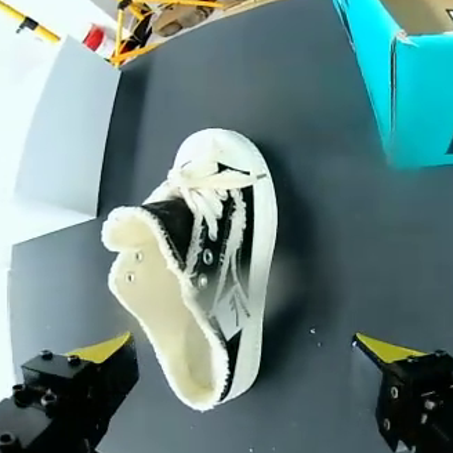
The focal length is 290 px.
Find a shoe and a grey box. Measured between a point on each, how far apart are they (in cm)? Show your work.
Shoe: pixel (203, 278), depth: about 19.1 cm
Grey box: pixel (64, 133), depth: about 33.6 cm
Difference across the image: about 29.1 cm
Depth difference = 33.6 - 19.1 = 14.5 cm
Straight-line distance = sqrt(difference across the image^2 + depth difference^2) = sqrt(29.1^2 + 14.5^2) = 32.5 cm
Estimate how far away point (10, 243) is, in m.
0.513
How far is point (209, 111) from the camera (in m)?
0.330
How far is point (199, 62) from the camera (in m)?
0.358
